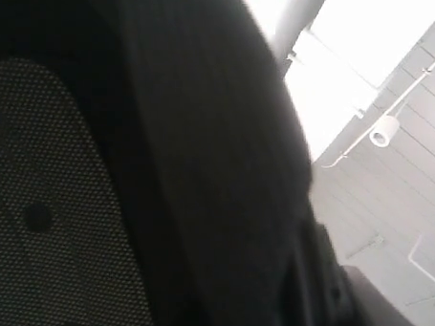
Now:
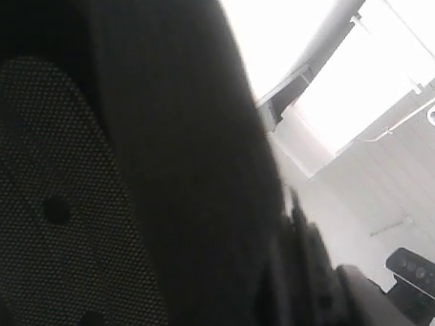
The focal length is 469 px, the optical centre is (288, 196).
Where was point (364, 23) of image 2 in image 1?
[300, 59]
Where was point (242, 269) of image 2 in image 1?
moved
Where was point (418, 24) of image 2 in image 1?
[349, 53]
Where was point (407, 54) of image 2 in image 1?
[345, 82]
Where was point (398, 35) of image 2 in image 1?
[333, 66]
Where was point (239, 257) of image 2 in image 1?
moved
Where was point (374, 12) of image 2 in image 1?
[307, 48]
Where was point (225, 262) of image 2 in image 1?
moved
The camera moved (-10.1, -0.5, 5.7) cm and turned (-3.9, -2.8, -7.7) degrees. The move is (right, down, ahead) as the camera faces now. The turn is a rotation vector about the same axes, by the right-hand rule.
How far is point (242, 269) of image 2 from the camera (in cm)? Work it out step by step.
Match in image 1: it moved, so can't triangulate
Depth by eye ≈ 7.7 cm
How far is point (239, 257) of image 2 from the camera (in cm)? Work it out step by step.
Match in image 1: it moved, so can't triangulate
Depth by eye ≈ 7.6 cm
